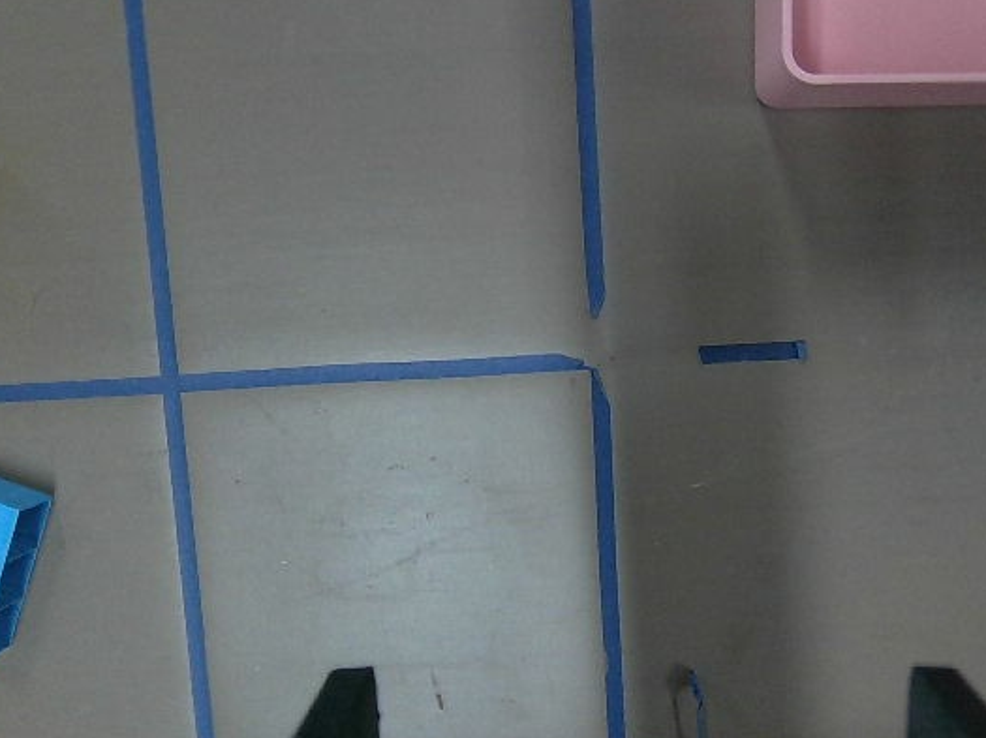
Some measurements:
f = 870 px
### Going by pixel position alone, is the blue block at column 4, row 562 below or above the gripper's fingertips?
Above.

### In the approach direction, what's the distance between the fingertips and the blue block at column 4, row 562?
29.8 cm.

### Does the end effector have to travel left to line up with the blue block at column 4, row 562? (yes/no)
Yes.

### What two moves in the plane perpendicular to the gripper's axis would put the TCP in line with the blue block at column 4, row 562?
Left 32.6 cm, down 8.2 cm.

